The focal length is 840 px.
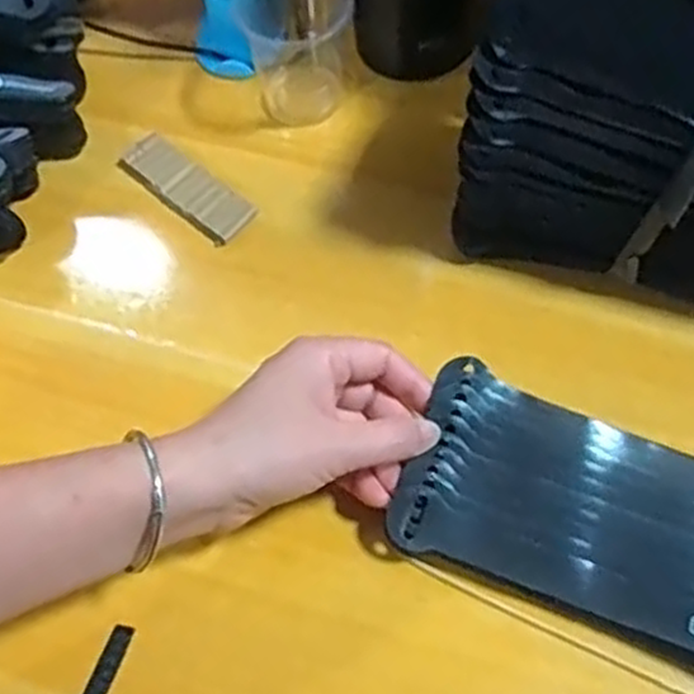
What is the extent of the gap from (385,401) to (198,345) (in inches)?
4.53

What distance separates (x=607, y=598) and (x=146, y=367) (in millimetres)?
256

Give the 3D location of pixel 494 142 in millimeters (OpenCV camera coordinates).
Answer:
(69, -93, 402)

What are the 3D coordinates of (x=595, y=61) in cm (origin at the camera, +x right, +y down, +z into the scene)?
(10.8, -12.1, 37.5)

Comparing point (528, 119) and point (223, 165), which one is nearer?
point (528, 119)

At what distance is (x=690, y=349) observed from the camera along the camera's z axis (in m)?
0.43

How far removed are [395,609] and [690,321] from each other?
217 millimetres

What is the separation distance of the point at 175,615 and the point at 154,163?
26.7 centimetres

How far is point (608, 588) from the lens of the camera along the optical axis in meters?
0.35

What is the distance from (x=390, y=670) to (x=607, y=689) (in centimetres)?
9.3

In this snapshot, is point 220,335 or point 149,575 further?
point 220,335

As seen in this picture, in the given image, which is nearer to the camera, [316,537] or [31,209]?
[316,537]

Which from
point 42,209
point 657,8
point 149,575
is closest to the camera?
point 149,575

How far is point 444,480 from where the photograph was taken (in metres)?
0.37

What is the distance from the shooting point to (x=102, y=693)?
352 millimetres

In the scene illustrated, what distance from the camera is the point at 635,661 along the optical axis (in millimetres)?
348

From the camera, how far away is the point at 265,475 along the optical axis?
33.3 cm

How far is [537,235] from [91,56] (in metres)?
0.30

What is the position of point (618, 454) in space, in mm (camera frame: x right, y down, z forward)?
(124, 50, 376)

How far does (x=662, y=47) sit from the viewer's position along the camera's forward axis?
0.40 m

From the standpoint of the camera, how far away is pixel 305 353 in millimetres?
363

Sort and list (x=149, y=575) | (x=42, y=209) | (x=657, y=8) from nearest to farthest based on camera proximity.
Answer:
(x=149, y=575) → (x=657, y=8) → (x=42, y=209)

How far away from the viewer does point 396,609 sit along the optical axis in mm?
364
